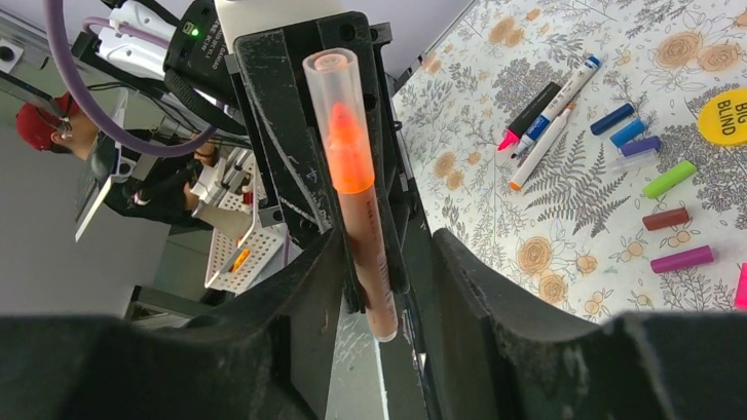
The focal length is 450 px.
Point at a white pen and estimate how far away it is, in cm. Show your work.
Location: (553, 131)
Edges: (511, 188), (574, 103)
Span in pixels = √((574 − 511)² + (188 − 103)²) = 106 px
Actual span ≈ 11.5 cm
Distance from the camera = focal length × actual span / span in pixels = 450 × 11.5 / 106 = 48.8 cm
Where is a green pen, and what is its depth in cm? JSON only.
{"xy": [683, 168], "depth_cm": 35.6}
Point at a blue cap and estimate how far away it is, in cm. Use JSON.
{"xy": [623, 112], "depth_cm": 42.3}
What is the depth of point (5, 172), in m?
2.12
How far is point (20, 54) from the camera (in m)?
0.76
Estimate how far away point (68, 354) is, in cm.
3.3
